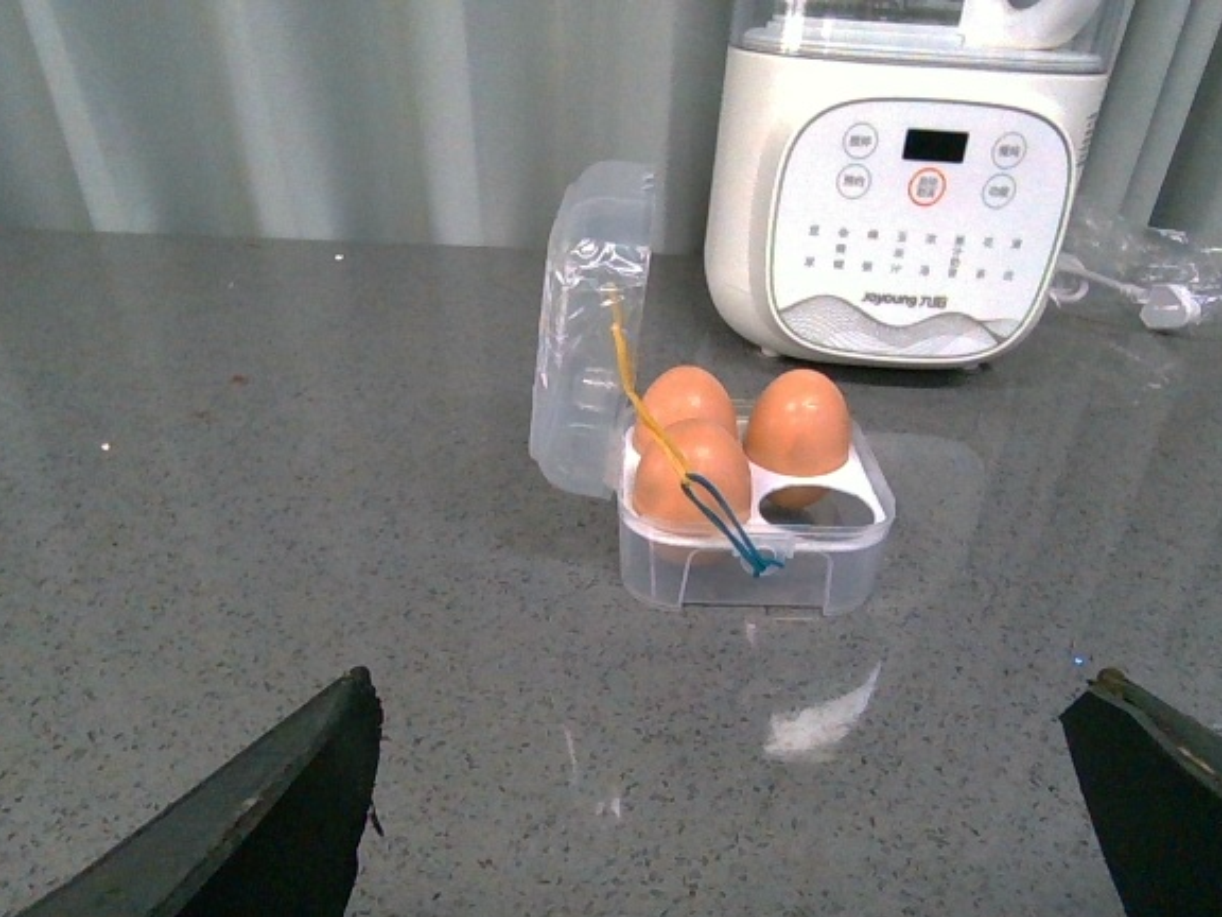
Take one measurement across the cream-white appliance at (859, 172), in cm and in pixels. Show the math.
Actual size ≈ 19.0 cm
Edges: (715, 163), (1075, 187)
Size in the image = √((1075 − 715)² + (187 − 163)²) = 361 px
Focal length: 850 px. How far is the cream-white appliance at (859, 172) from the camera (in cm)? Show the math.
Distance from the camera = focal length × actual size ÷ size in the image = 850 × 19.0 ÷ 361 = 44.7 cm
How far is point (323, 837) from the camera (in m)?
0.085
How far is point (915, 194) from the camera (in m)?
0.426
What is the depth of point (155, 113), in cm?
66.8
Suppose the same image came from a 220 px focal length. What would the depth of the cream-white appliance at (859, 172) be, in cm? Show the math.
Distance from the camera = focal length × actual size ÷ size in the image = 220 × 19.0 ÷ 361 = 11.6 cm
